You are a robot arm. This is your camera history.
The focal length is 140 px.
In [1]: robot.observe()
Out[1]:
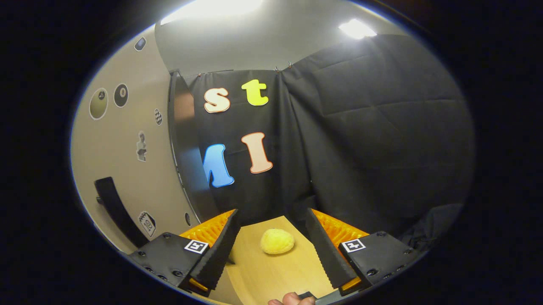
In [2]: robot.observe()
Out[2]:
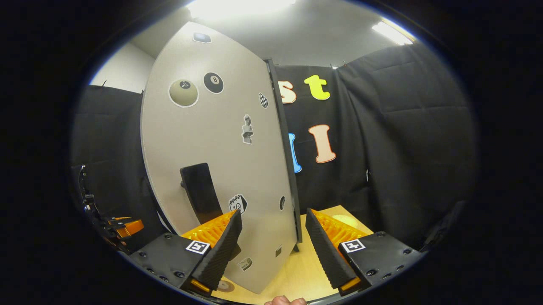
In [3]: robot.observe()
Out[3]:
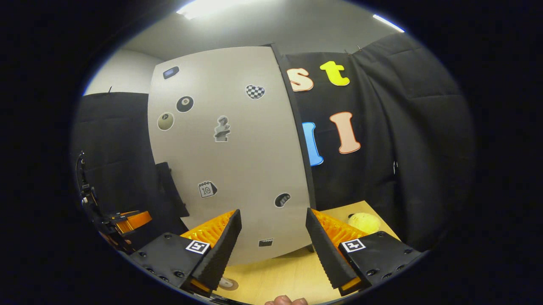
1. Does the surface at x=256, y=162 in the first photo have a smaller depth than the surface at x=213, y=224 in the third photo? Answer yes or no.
No
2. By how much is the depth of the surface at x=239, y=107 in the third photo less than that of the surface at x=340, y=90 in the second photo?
68.9 centimetres
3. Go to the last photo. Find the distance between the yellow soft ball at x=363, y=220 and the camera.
43.2 centimetres
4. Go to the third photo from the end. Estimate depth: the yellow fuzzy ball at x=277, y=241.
50.0 centimetres
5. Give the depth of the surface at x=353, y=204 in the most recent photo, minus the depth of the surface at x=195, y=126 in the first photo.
15.1 centimetres
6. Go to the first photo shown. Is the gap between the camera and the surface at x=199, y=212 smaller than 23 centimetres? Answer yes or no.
No
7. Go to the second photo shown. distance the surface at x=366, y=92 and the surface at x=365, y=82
10.0 centimetres
